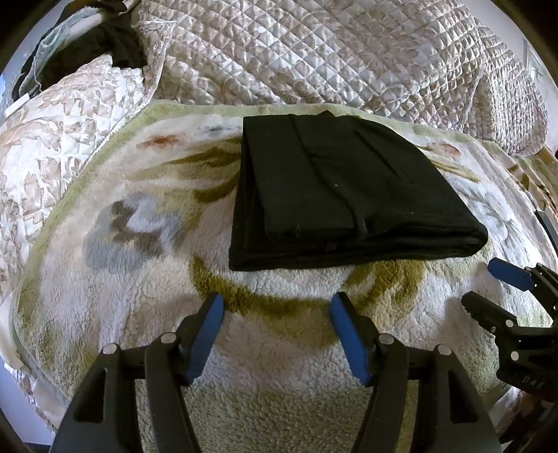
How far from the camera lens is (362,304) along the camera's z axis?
11.5 cm

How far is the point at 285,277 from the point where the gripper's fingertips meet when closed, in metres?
0.013

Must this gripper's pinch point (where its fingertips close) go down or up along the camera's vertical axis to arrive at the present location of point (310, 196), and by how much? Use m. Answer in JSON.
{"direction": "up", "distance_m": 0.062}

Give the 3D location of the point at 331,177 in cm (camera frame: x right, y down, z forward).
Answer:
(3.9, -4.3, 14.3)

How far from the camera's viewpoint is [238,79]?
13.15 inches

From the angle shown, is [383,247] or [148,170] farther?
[148,170]

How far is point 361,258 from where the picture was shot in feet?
0.418

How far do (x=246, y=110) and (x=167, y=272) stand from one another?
12.93 inches

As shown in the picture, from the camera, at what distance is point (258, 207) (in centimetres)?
13.2

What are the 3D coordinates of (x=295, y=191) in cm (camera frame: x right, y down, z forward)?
(1.3, -3.0, 13.3)

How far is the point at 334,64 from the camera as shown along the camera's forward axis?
1.043 ft

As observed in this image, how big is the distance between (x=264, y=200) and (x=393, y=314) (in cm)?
10.4

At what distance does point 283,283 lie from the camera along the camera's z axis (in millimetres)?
127

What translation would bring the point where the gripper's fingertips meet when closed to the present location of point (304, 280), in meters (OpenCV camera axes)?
(0.018, -0.010, -0.003)

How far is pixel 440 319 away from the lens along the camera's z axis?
0.101 meters

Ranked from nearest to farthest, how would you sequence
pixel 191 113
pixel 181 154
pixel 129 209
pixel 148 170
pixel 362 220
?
1. pixel 362 220
2. pixel 129 209
3. pixel 148 170
4. pixel 181 154
5. pixel 191 113

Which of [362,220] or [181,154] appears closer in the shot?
[362,220]

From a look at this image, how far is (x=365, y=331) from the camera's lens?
77 mm

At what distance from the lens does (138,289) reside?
11.2 centimetres

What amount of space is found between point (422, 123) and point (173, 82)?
573mm

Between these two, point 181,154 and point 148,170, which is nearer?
point 148,170

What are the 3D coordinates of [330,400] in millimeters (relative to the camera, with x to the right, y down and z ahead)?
(26, 78, 80)

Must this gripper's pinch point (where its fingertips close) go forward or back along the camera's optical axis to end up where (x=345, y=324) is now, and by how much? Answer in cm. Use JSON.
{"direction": "back", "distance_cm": 4.2}

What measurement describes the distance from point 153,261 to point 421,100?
59.2 cm

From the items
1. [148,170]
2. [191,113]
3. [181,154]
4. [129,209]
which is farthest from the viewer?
[191,113]

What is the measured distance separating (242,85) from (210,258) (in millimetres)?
378

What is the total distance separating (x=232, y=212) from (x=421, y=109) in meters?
0.524
